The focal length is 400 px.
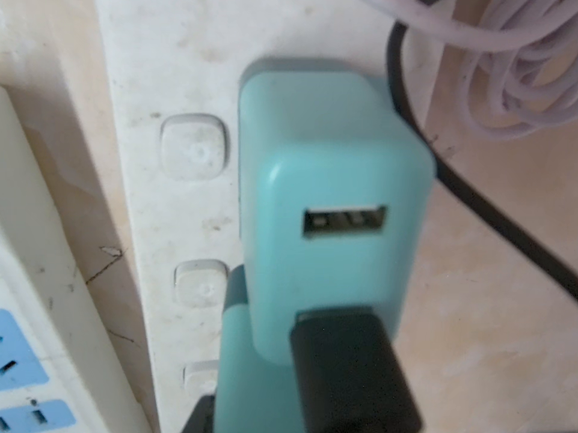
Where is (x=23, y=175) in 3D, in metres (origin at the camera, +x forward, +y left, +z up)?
(0.112, 0.076, 0.011)

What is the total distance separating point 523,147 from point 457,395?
149mm

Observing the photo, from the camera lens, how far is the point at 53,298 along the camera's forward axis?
12.3cm

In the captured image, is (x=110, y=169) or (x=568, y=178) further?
(x=568, y=178)

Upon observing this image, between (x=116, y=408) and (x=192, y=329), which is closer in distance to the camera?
(x=192, y=329)

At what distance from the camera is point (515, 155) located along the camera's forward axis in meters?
0.15

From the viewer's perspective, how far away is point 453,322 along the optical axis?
0.20m

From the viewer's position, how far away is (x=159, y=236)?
109 millimetres

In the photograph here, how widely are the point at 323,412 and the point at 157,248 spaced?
71 millimetres

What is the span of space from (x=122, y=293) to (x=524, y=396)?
0.24m

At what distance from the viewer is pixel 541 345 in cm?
22.8

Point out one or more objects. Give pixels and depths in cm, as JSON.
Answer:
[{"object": "teal plug", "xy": [280, 421], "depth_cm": 7.8}, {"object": "teal charger", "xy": [337, 191], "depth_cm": 5.5}, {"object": "black USB lead", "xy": [348, 379], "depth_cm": 5.7}]

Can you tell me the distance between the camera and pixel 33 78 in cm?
10.9

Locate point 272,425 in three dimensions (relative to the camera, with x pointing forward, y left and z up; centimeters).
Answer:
(7.8, 0.3, -3.6)

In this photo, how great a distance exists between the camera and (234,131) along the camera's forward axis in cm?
9.6

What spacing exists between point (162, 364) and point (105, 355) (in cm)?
3.5

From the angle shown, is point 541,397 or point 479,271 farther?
point 541,397

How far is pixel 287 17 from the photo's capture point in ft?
0.27
